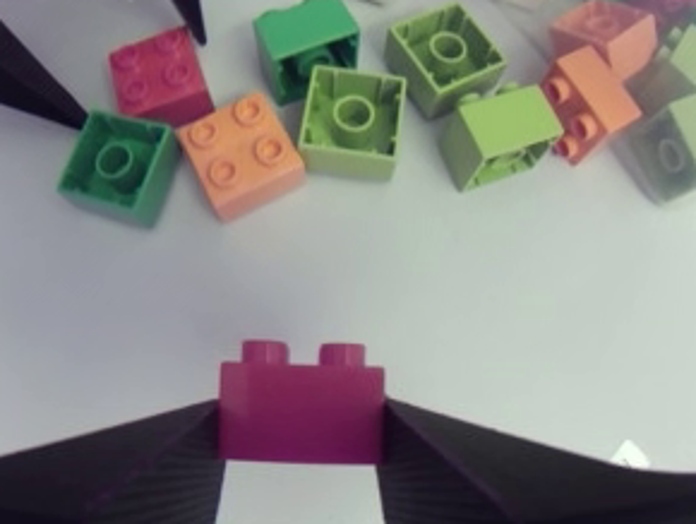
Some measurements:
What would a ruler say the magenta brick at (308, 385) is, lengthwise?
Approximately 30mm.
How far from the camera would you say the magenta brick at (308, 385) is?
Approximately 96mm.
